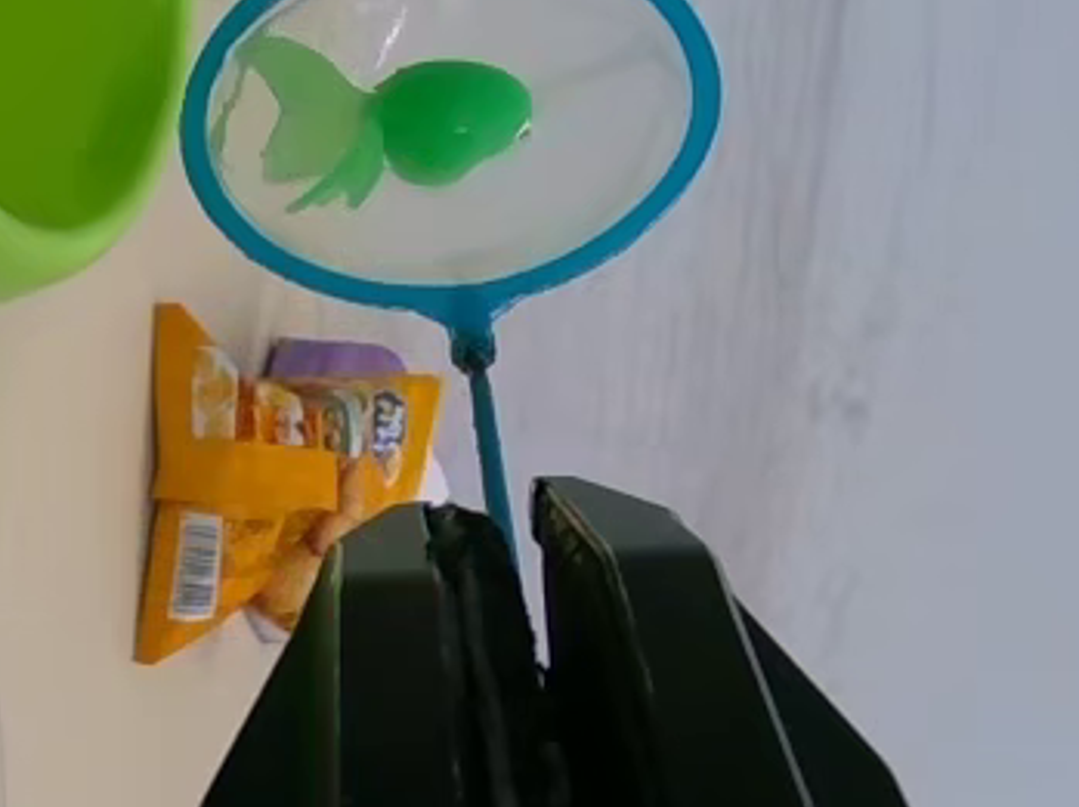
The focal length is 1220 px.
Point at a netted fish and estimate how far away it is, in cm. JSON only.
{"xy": [403, 125], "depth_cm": 17.3}
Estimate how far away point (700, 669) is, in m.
0.07
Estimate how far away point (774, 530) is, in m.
0.72
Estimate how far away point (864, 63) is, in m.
0.65
